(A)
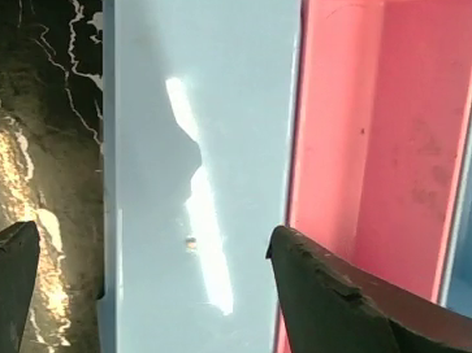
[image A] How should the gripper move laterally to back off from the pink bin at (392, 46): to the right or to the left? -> left
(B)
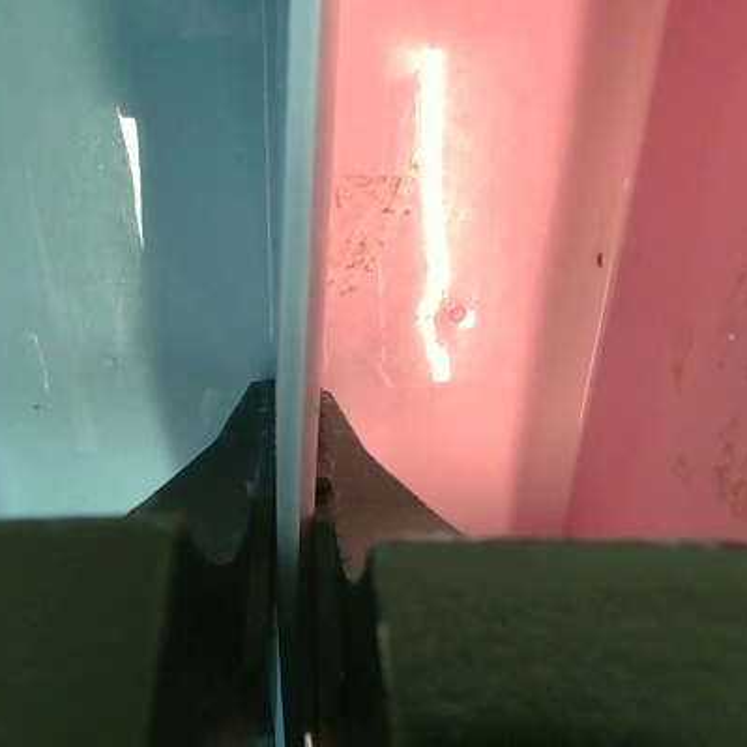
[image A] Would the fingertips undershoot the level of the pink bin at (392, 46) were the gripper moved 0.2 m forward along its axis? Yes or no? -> no
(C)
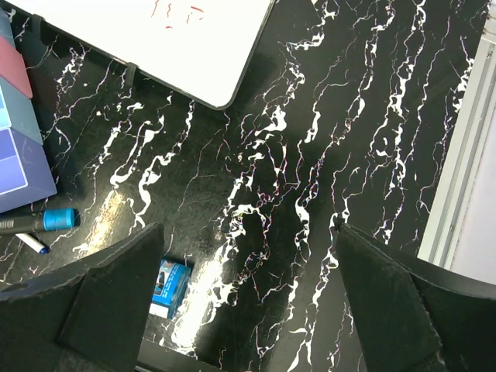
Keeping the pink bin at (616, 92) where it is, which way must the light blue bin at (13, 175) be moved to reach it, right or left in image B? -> right
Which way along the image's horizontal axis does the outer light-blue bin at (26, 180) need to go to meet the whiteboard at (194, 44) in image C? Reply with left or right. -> right
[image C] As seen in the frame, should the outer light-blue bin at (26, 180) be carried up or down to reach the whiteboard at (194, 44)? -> up
